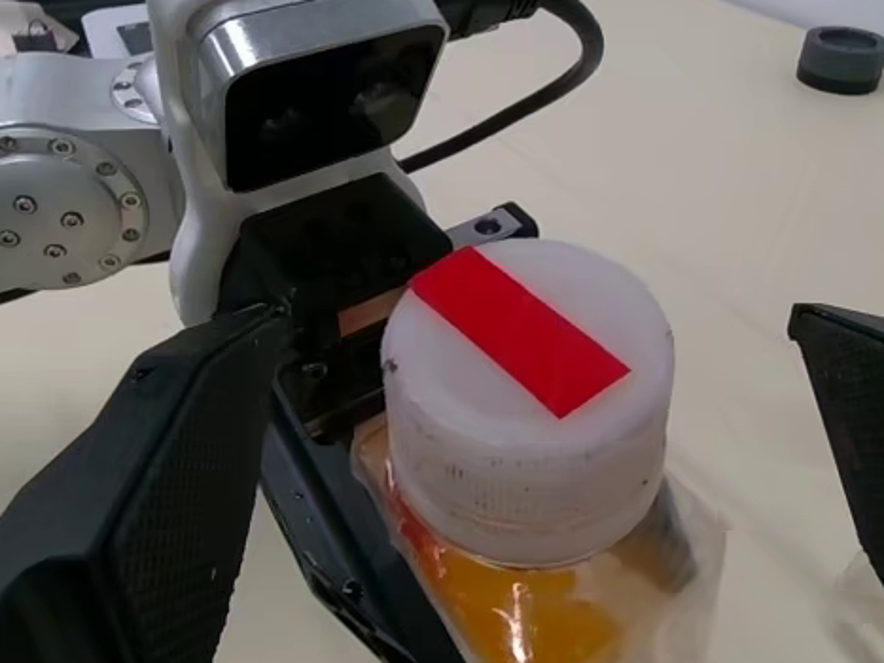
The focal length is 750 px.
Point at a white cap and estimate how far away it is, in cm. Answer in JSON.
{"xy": [523, 485], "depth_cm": 8.9}
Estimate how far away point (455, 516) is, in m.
0.096
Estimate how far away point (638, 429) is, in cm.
9.1
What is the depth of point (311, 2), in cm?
12.2
